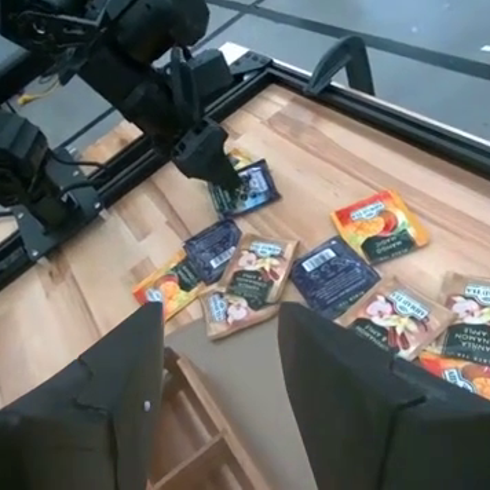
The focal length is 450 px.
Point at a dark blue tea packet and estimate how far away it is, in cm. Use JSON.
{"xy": [332, 274], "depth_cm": 40.9}
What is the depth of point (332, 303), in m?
0.391
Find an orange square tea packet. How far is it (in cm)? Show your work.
Pixel: (381, 229)
Endpoints: (347, 241), (413, 214)
Apparent size = √((413 − 347)² + (241 − 214)²) = 71 px
Actual size ≈ 6.5 cm
Distance = focal length × actual size ÷ apparent size = 450 × 6.5 ÷ 71 = 41.2 cm
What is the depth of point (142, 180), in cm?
63.8
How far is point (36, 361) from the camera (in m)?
0.513
